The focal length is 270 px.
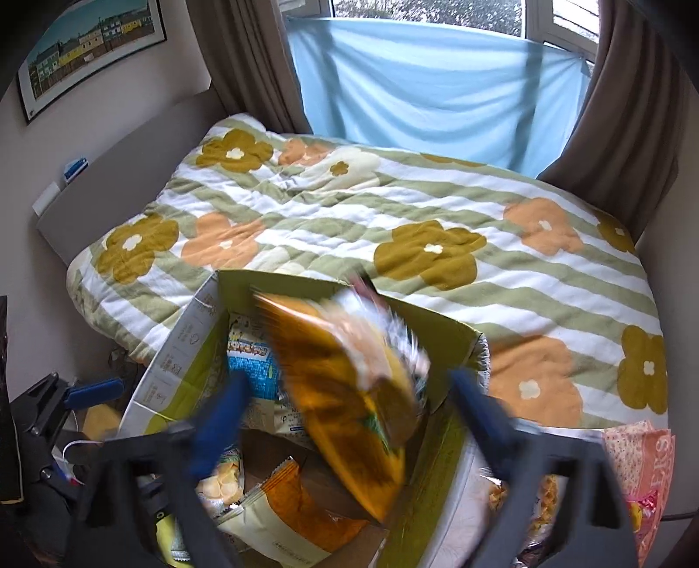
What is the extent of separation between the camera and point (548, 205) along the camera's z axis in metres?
0.66

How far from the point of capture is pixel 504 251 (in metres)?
0.59

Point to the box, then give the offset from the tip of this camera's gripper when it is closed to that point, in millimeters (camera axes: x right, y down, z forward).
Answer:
(184, 350), offset (-166, 15, 97)

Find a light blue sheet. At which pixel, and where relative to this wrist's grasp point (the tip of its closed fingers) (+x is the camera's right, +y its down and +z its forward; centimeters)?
(428,79), offset (33.2, -96.8, 69.4)

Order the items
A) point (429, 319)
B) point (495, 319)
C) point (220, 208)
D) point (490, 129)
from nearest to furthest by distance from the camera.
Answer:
point (429, 319) < point (495, 319) < point (220, 208) < point (490, 129)

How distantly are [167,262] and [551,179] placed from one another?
137.9cm

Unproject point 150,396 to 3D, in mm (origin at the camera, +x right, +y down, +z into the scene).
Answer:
(-189, 93, 188)

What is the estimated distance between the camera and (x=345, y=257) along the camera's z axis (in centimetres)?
62.8

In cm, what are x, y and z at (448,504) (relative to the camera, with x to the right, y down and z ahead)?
(5.8, 12.2, 11.5)

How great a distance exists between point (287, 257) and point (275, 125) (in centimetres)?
94.1

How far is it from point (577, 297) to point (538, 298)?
138 millimetres

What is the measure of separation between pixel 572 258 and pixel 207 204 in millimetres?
1110

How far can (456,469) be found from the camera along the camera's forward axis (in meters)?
0.13

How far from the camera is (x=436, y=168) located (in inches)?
31.72

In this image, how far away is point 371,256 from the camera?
62.1 centimetres

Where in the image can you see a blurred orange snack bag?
(350, 393)

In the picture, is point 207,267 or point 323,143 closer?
point 207,267

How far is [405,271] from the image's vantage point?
58.6 cm

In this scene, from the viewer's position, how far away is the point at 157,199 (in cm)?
73.5

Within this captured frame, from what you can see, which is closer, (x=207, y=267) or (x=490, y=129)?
(x=207, y=267)
